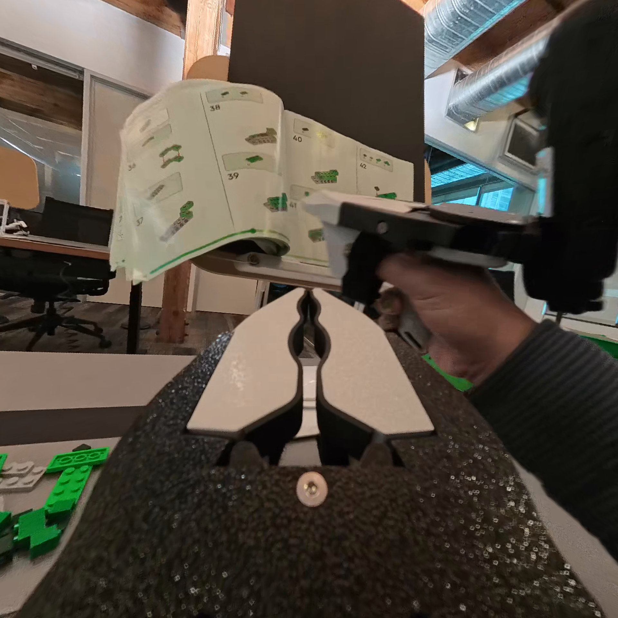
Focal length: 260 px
Behind the open instruction booklet at (x=240, y=173), at a greater camera distance, sits the dark board at (x=327, y=83), by 10 cm.
distance from the open instruction booklet at (x=240, y=173) to the dark board at (x=327, y=83) is roughly 21 cm
The distance between the lens and point (x=237, y=1) is 28 cm.
The estimated depth of point (x=269, y=203) from the camera is 22 cm.
